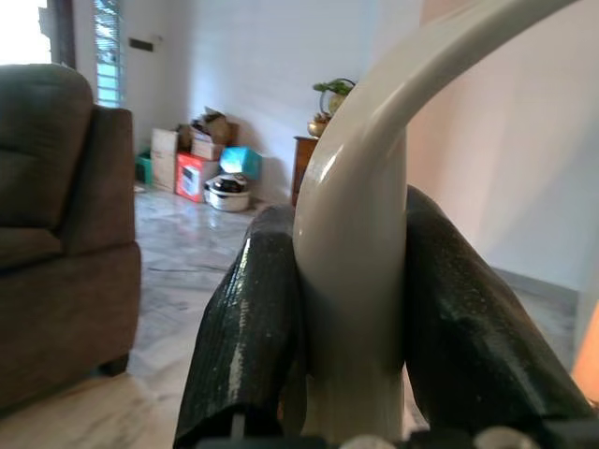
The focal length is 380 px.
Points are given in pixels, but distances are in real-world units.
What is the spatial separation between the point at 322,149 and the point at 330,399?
0.160ft

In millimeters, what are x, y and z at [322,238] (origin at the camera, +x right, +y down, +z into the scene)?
(4, 3, 63)

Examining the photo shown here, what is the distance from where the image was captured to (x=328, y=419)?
0.249 ft

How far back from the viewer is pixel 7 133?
87.2 centimetres

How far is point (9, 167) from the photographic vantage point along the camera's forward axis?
0.86 m

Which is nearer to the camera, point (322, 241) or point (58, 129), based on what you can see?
point (322, 241)

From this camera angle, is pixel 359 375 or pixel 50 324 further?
pixel 50 324

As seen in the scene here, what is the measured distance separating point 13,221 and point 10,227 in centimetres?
1.6

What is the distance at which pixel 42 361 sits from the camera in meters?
0.94

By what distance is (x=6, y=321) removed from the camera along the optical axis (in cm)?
84.8

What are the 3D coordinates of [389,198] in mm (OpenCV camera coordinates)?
(14, -3, 61)

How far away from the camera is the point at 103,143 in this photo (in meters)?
0.94

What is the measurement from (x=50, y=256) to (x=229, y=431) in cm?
101.4

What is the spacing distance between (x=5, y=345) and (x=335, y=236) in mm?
1088

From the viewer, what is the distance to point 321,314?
0.07 meters

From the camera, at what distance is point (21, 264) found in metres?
0.85

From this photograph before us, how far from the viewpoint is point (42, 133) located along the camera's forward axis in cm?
86.2

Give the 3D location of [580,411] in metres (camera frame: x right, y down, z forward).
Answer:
(0.050, 0.034, 0.067)

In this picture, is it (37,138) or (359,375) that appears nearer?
(359,375)

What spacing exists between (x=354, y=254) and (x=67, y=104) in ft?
3.38
